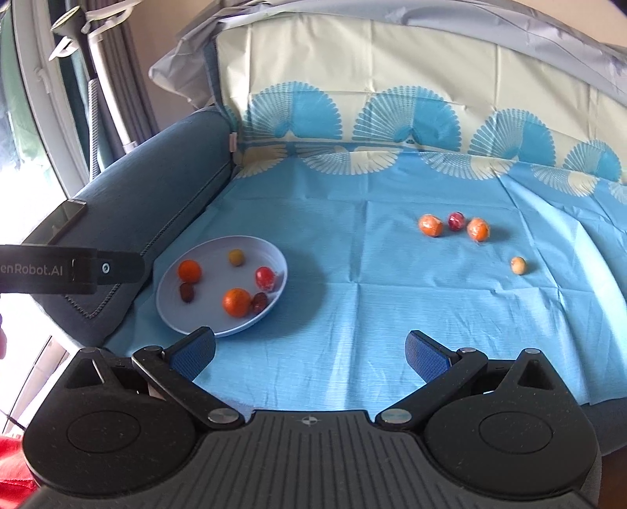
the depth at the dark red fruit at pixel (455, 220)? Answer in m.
0.450 metres
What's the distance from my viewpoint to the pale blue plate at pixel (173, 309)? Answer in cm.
38.1 centimetres
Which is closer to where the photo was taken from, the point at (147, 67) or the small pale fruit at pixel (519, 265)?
The small pale fruit at pixel (519, 265)
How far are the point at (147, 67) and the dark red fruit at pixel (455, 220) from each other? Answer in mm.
1163 millimetres
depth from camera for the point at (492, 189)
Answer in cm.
53.4 centimetres
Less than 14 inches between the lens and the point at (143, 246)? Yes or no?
No
